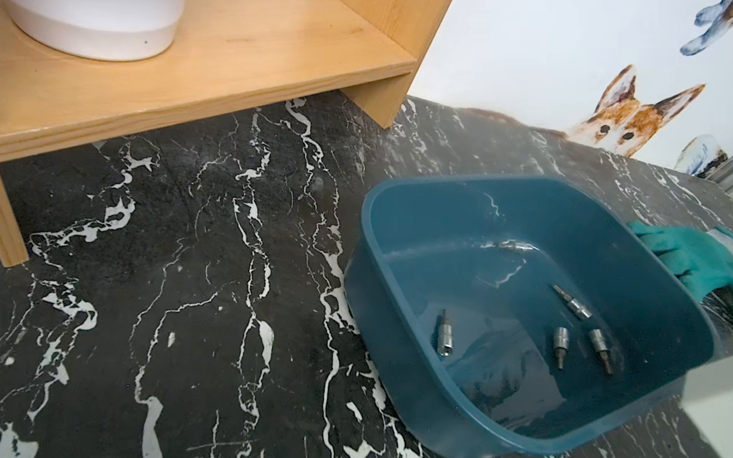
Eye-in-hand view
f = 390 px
How far does pixel x=207, y=291 lie from the point of view of this shot?
Answer: Roughly 227 millimeters.
How far into the scene is pixel x=494, y=194, counting from the camera?
Answer: Looks like 332 millimeters.
Estimate the extra distance from the camera to pixel x=490, y=97 compared with pixel x=11, y=153.
Answer: Roughly 419 millimeters farther from the camera.
What's the depth of pixel x=321, y=324 in this frame?
Answer: About 246 millimeters.
How far apart are pixel x=122, y=158 and pixel x=11, y=153 in real space, point to point?
Answer: About 114 millimeters.
Which is closer to the camera if you compare pixel x=461, y=138 and pixel x=122, y=158?
Answer: Pixel x=122, y=158, by the look of it.
distance from pixel x=490, y=97 to pixel x=321, y=324?
Answer: The distance is about 443 millimeters.
